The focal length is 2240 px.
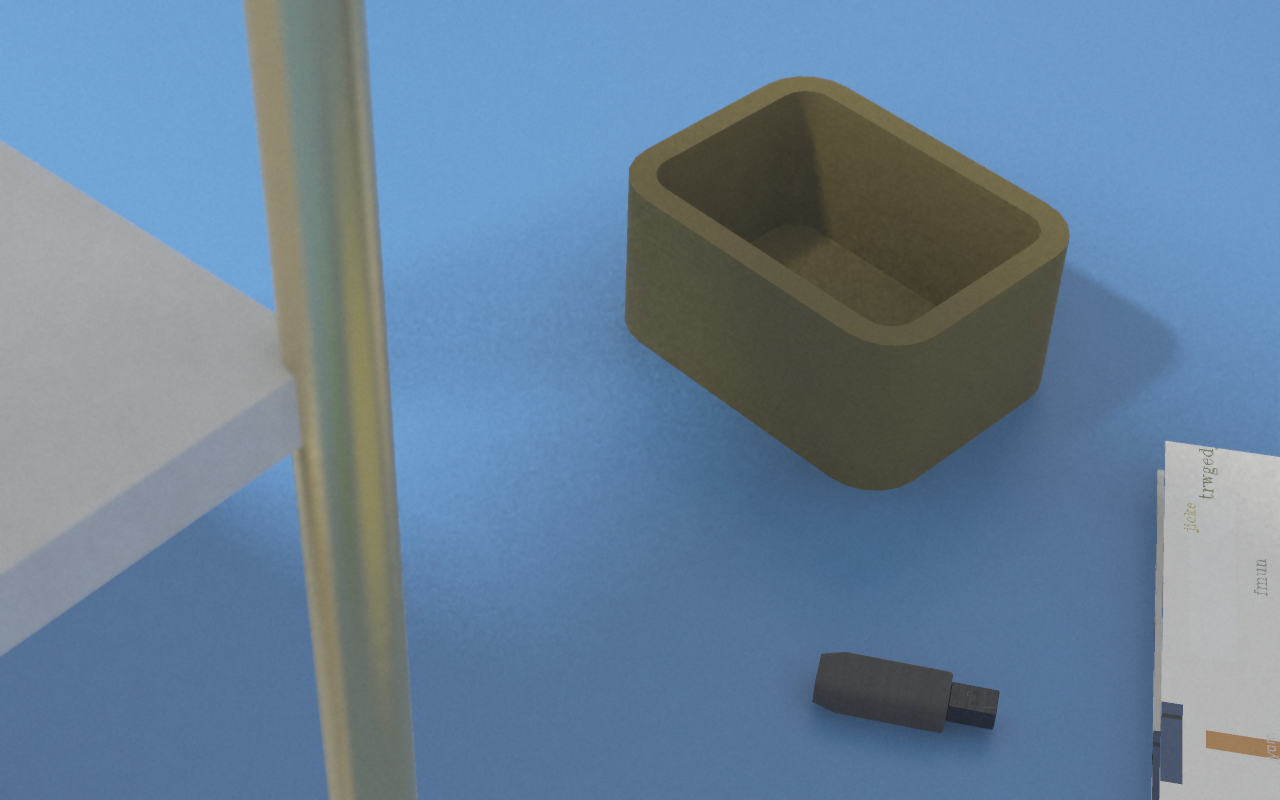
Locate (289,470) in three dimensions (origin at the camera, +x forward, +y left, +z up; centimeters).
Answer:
(62.2, 9.8, -2.0)

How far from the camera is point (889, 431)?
60.7 centimetres

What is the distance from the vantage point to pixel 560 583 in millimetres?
593

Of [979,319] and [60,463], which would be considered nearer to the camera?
[60,463]

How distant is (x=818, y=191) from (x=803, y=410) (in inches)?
3.96

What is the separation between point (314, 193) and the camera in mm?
275

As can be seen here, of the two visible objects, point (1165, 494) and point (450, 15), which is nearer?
point (1165, 494)

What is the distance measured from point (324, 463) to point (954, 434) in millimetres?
349

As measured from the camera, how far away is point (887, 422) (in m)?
0.60

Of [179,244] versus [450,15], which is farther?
[450,15]

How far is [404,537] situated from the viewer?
60.4 cm

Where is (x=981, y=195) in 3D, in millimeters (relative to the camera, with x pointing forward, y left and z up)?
(641, -98, 59)

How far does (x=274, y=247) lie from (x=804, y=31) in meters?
0.53

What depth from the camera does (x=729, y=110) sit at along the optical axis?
0.66 metres

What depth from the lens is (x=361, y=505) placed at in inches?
12.29

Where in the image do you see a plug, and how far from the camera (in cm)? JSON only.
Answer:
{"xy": [900, 693], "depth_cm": 55.3}

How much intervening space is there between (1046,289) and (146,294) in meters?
0.36

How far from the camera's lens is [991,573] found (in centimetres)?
60.0
